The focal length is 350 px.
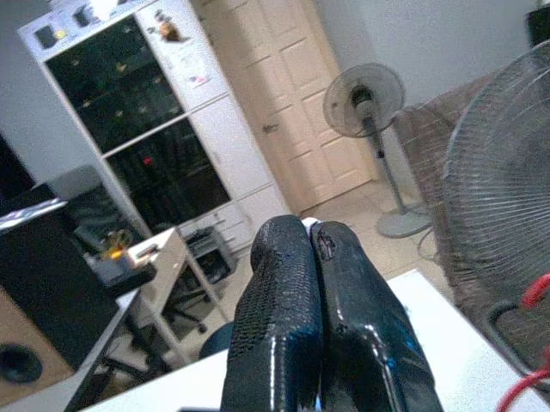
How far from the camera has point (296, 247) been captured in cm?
7.7

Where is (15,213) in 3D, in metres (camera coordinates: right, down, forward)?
(-0.651, 0.011, 0.855)

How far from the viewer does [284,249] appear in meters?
0.075

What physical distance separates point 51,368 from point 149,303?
353 mm

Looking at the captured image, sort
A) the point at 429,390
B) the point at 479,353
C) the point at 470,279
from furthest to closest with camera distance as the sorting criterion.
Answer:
the point at 470,279
the point at 479,353
the point at 429,390

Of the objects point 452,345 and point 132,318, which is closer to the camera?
point 452,345

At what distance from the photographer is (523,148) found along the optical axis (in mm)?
520

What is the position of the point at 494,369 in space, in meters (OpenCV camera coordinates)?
(0.236, 0.176, 0.383)

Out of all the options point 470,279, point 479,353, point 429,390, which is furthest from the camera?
point 470,279

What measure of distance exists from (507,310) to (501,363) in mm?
476

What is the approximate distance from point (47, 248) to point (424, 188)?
0.977m

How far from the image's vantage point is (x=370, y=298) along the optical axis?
6.3 cm

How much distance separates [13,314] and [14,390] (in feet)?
0.649

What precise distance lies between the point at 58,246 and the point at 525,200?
3.297 ft

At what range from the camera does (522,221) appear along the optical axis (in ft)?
1.793

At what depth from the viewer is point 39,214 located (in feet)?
2.807

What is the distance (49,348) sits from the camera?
2.493 ft

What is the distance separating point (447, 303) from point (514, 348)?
13.52 inches

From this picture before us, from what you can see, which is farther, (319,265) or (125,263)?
(125,263)

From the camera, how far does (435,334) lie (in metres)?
0.460

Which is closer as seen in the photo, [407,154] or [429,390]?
[429,390]

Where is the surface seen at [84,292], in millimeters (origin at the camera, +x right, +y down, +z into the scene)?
(-502, 215, 897)

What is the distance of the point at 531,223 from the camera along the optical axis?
21.44 inches
